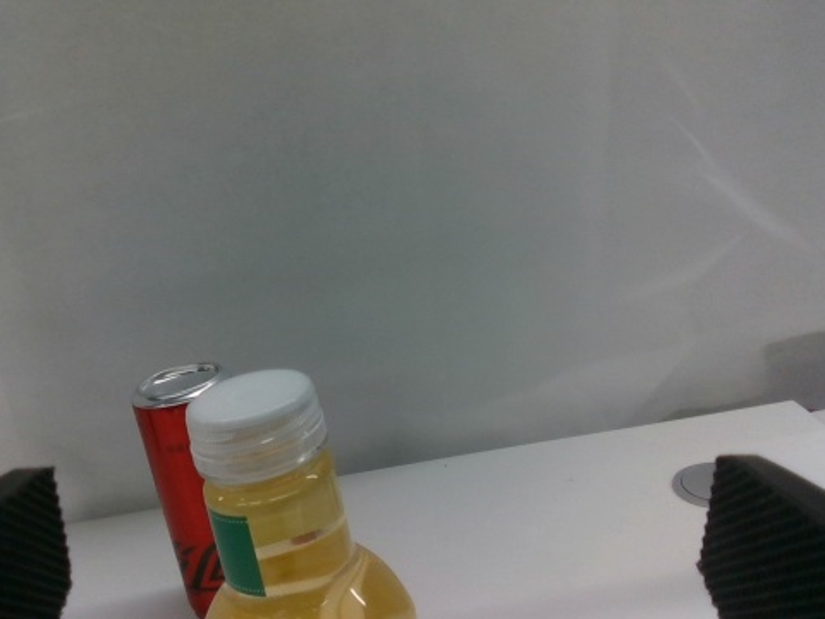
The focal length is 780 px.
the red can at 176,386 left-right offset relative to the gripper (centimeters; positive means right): -11.0
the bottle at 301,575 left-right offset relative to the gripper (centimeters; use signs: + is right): -2.2
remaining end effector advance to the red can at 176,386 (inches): 11.7
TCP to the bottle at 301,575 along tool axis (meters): 0.079
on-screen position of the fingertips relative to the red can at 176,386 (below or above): below
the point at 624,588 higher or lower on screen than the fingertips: lower
